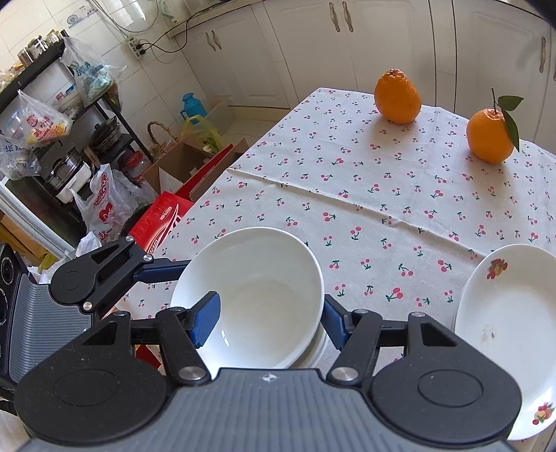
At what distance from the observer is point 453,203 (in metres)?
0.262

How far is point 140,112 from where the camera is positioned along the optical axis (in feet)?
4.712

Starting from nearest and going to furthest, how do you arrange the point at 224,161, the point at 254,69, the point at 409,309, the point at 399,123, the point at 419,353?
the point at 419,353, the point at 409,309, the point at 399,123, the point at 224,161, the point at 254,69

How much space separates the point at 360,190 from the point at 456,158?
16.8 cm

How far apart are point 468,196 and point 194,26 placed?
1684 millimetres

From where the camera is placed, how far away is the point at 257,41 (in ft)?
3.507

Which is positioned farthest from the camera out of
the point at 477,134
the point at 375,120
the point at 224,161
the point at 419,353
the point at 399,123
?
the point at 224,161

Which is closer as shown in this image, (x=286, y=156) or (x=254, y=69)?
(x=286, y=156)

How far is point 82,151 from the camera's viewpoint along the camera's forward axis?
114.3 cm

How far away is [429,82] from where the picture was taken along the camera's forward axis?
2.398 feet

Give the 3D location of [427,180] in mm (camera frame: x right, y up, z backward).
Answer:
(211, 77, -292)

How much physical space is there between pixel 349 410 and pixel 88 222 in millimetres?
1399

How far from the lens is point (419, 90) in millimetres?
794

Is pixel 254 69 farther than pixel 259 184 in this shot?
Yes

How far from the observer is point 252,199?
0.373 m

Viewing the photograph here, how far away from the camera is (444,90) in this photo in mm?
710

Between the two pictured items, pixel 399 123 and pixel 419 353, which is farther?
pixel 399 123

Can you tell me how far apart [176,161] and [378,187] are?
98.0 cm

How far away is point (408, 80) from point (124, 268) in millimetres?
451

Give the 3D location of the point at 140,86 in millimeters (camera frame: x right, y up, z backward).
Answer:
(-851, 1013, -1346)

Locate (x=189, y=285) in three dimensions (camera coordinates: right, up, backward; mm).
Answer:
(-53, -31, -165)

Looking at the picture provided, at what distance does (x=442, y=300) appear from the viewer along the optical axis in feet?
0.692

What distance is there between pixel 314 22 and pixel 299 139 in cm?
87.1
